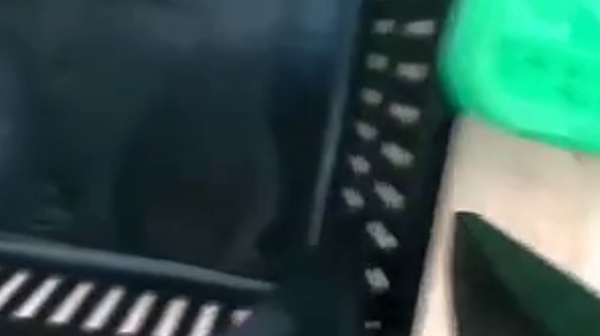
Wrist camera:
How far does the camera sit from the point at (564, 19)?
14 centimeters.

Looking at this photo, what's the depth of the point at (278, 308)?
7 centimeters.

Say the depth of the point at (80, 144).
15 centimeters.

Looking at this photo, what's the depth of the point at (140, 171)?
15 centimeters.

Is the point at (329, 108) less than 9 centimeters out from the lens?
No.

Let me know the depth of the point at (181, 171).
15 centimeters.

